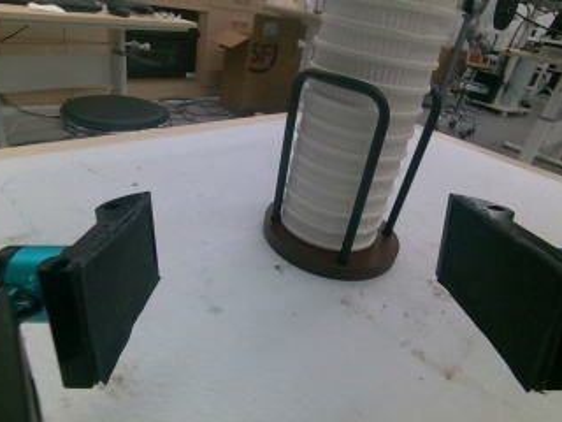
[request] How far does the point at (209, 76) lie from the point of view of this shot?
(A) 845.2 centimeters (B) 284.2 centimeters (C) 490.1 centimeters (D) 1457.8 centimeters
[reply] (B) 284.2 centimeters
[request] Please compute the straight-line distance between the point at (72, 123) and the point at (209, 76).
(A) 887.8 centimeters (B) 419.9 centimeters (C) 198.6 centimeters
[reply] (C) 198.6 centimeters
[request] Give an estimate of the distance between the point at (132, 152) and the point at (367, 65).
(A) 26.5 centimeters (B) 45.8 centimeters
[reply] (A) 26.5 centimeters
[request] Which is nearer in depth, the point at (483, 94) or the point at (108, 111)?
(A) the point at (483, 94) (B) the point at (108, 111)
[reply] (B) the point at (108, 111)
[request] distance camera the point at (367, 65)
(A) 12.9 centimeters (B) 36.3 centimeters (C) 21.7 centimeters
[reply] (C) 21.7 centimeters
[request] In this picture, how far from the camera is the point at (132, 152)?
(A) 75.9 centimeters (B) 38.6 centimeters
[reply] (B) 38.6 centimeters
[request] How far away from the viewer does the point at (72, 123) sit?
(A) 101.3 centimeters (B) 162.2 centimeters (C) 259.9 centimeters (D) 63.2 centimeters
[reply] (A) 101.3 centimeters
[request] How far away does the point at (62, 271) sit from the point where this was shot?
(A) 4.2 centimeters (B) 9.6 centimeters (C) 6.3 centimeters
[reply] (C) 6.3 centimeters
